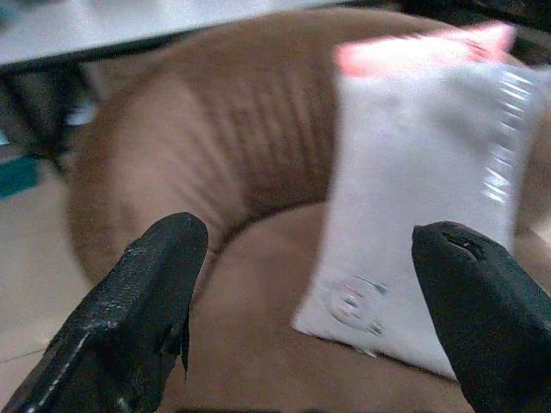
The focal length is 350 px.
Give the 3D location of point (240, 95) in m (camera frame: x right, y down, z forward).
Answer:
(-0.070, -0.199, 0.631)

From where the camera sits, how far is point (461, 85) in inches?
17.44

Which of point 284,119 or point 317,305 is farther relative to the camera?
point 284,119

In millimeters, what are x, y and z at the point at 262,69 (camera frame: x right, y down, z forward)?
(-32, -247, 637)

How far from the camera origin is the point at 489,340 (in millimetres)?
70

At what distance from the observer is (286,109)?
0.657 metres

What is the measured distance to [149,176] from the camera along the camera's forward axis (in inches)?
20.85

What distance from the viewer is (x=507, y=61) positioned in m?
0.549

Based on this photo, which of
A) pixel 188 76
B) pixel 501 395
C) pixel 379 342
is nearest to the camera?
pixel 501 395

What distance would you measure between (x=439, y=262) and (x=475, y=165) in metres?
0.392

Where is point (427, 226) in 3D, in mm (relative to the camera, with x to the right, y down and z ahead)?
(42, 6, 100)

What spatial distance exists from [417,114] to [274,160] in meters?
0.296

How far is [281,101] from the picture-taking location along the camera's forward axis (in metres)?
0.651

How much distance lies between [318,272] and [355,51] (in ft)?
1.215

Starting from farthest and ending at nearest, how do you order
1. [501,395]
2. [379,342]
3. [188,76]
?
[188,76] → [379,342] → [501,395]

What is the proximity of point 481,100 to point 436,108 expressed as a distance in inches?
1.99

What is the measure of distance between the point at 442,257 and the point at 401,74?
0.465 meters

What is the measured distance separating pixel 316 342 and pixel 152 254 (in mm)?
487

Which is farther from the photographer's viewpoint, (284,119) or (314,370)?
(284,119)

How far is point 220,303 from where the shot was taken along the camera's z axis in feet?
1.956

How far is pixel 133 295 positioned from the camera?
66 mm

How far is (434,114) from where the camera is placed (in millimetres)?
445
